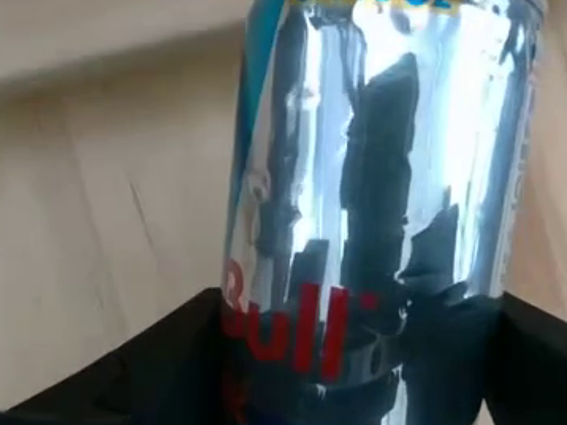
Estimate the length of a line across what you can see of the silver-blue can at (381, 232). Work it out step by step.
Physical size ~ 4.8 cm
Edge pixels: (228, 217), (508, 245)
Size in the image = sqrt((508 - 228)**2 + (245 - 217)**2) = 281 px
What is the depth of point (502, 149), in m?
0.082
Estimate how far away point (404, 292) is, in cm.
7.9
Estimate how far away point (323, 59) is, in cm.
7.7
